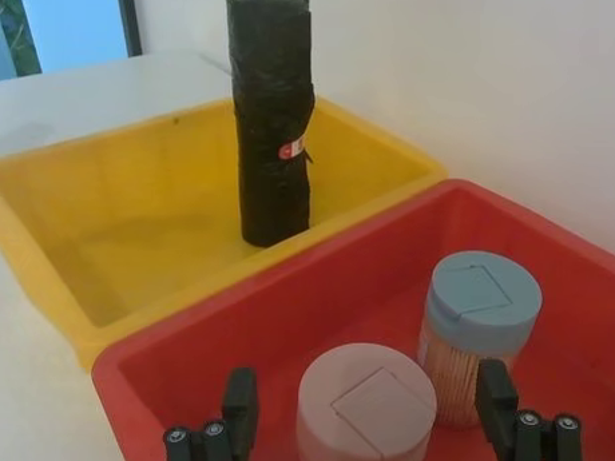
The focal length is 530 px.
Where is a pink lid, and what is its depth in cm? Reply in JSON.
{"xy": [366, 408], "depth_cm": 18.2}
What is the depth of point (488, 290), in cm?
23.2
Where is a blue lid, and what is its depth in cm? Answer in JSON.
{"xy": [487, 298], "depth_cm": 22.9}
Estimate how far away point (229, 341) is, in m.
0.24
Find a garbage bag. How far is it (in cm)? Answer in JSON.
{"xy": [273, 112], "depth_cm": 30.4}
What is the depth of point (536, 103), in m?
0.34
